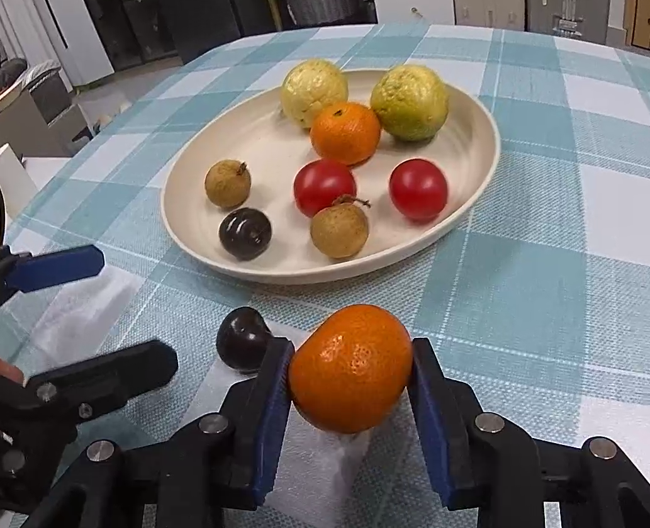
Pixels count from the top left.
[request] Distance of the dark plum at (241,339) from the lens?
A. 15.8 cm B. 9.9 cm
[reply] A
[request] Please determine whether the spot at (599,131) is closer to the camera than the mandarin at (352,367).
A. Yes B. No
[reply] B
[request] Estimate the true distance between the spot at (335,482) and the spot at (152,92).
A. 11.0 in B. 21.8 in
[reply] B
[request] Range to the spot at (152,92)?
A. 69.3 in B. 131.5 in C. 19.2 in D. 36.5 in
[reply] C
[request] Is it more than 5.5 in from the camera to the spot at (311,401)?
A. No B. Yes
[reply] A
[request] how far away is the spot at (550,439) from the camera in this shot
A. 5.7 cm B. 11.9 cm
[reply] B
